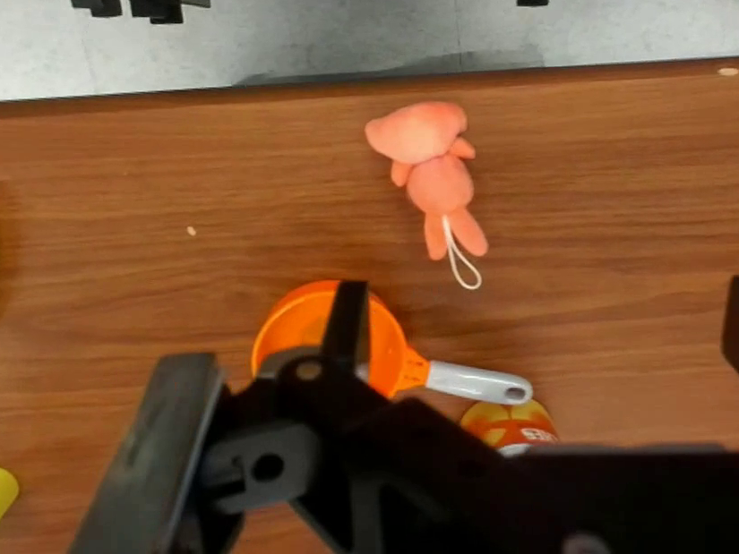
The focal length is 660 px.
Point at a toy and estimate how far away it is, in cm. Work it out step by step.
Location: (415, 136)
Edges: (406, 108), (480, 255)
Span in the image = √((480 - 406)² + (255 - 108)²) = 165 px
Real span ≈ 8.7 cm
Depth = focal length × real span / span in the image = 660 × 8.7 / 165 = 34.8 cm
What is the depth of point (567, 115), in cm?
37.2
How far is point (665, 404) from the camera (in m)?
0.431
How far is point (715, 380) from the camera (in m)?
0.427
